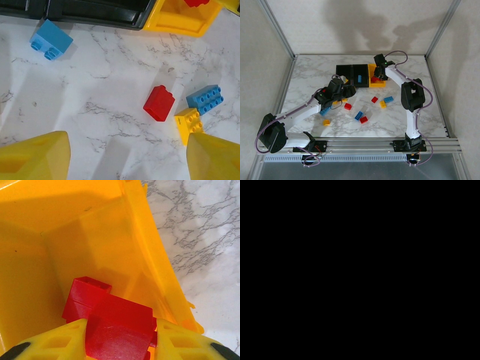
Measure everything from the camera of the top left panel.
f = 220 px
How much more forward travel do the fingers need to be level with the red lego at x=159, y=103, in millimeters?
Estimated 172 mm.
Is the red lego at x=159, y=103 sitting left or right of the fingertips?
Easy: right.
